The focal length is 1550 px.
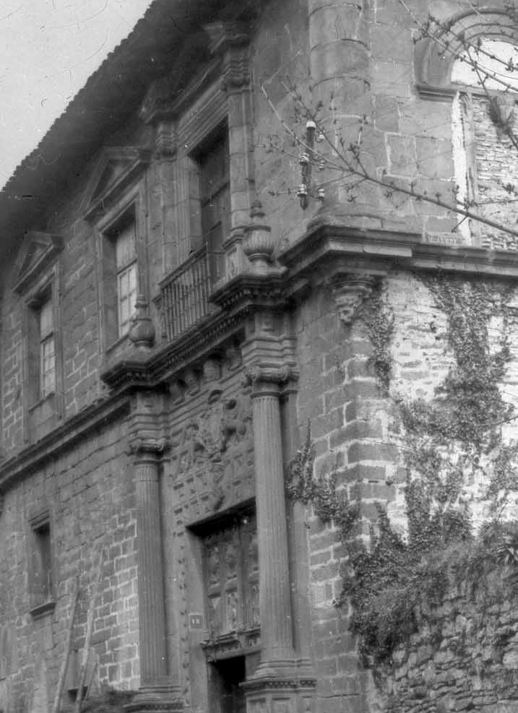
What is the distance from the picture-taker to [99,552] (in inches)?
750

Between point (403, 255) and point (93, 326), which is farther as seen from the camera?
point (93, 326)

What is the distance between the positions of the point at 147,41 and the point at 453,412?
6.12 metres

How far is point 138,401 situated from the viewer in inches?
683

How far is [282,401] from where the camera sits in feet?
48.6

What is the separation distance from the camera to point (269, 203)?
15.5 m

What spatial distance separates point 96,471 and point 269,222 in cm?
516

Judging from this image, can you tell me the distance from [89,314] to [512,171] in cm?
688

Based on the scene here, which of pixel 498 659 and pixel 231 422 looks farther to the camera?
pixel 231 422

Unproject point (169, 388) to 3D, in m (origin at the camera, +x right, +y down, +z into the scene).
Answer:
(-1.00, 0.35, 17.21)

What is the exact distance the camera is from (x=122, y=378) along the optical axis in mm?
17285

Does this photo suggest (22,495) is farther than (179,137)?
Yes

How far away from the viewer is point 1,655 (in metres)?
22.4

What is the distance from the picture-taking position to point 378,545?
13249mm

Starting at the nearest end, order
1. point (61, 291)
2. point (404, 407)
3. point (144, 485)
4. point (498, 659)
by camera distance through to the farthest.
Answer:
point (498, 659) < point (404, 407) < point (144, 485) < point (61, 291)

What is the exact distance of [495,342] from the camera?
1433 centimetres

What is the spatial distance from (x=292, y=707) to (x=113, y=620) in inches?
201

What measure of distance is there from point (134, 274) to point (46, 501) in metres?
3.89

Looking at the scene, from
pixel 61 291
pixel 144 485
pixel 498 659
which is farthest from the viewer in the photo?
pixel 61 291

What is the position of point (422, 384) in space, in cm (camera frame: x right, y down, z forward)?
(147, 25, 1394)

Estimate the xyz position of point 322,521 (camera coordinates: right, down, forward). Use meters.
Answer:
(0.57, 1.48, 13.87)

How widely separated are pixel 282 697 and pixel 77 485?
682 cm

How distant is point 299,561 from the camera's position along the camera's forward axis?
46.9 ft
